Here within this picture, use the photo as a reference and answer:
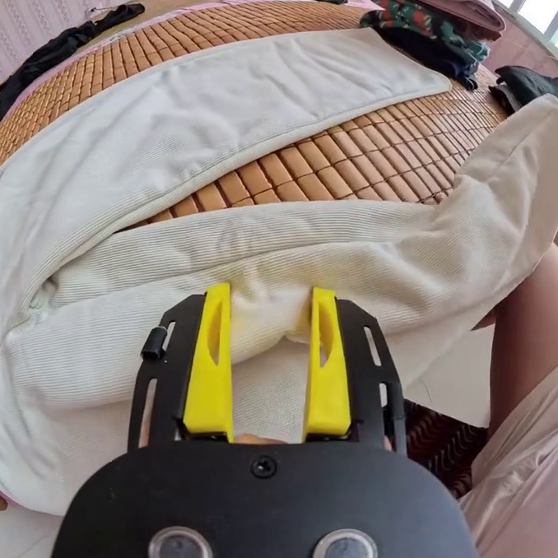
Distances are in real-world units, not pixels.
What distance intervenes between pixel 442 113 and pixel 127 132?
18.21 inches

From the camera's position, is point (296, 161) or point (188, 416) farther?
point (296, 161)

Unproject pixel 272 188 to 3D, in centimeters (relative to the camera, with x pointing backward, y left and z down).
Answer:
(-20.7, 0.5, -8.4)

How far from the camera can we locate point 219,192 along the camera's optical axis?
0.653ft

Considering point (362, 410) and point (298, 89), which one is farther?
point (298, 89)

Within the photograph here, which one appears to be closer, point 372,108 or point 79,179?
point 79,179

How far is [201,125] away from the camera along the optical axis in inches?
8.20

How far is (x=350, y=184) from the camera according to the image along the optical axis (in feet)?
0.699

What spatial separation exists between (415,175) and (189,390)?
0.946 feet

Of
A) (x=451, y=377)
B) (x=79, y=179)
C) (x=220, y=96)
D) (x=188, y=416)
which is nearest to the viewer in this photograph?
(x=188, y=416)

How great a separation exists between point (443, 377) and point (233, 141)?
982 millimetres

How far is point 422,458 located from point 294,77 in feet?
1.968

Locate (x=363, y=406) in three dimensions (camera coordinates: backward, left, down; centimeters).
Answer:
(-6.5, -2.7, 4.1)

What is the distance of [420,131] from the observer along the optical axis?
247 millimetres

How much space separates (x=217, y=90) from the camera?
0.756ft

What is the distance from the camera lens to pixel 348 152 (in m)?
0.224

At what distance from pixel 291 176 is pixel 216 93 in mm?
161

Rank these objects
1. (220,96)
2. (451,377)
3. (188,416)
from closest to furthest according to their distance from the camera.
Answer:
1. (188,416)
2. (220,96)
3. (451,377)

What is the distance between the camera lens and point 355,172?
8.56 inches

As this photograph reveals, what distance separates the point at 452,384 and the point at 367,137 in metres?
0.947

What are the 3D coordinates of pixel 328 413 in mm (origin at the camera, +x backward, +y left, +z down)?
(-63, -15, 41)

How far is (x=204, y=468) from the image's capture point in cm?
4.3

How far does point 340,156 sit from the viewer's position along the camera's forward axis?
0.726 ft
